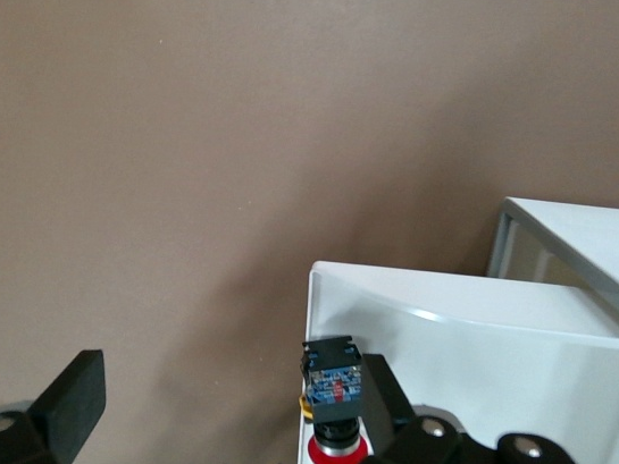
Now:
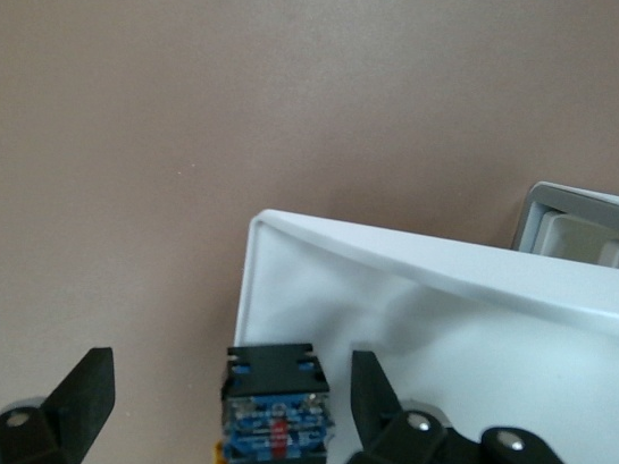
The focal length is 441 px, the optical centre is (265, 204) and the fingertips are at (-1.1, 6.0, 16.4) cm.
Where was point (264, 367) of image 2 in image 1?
[326, 353]
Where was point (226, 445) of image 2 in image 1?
[310, 396]
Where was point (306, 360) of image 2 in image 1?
[349, 346]
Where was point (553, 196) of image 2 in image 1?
[514, 211]
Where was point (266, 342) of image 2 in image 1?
[324, 336]
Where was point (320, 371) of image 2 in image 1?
[358, 352]
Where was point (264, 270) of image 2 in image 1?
[320, 296]
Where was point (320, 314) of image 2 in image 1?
[357, 318]
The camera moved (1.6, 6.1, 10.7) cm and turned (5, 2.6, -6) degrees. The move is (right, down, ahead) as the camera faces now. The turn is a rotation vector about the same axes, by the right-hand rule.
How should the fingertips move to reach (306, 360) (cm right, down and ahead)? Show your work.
Same point in image 1: (349, 346)
Lens distortion: small, but the parallax is too slight for a reliable depth
Estimated depth ≈ 16.4 cm
Right of the camera = (x − centre x) × depth / focal length = (306 − 265) × 16.4 / 441 = 1.5 cm
Down from the camera = (y − centre y) × depth / focal length = (360 − 204) × 16.4 / 441 = 5.8 cm
Offset = (right, down, depth) − fingertips = (1.5, 5.8, 16.4) − (-1.1, 6.0, 16.4) = (2.6, -0.2, 0.0) cm
If I closed now, would that point be between the fingertips? maybe
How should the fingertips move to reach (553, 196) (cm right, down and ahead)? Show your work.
Same point in image 1: (514, 211)
Lens distortion: small
With the camera's turn undone = (514, 211) rotated by (-5, -2.6, 6) degrees = (486, 274)
Shift in y = 274 − 196 = 78 px
Pixels from centre = 274 − 204 = 70 px
Depth = (focal length × move down − pixels from centre × move ahead) / shift = (441 × 6.1 − 70 × 10.7) / 78 = (2690.1 − 749) / 78 = 1941.1 / 78 = 24.9 cm
Right of the camera ≈ 16.5 cm
Down from the camera ≈ -0.5 cm
Offset = (right, down, depth) − fingertips = (16.5, -0.5, 24.9) − (-1.1, 6.0, 16.4) = (17.6, -6.5, 8.5) cm
If I closed now, would that point be between the fingertips? no
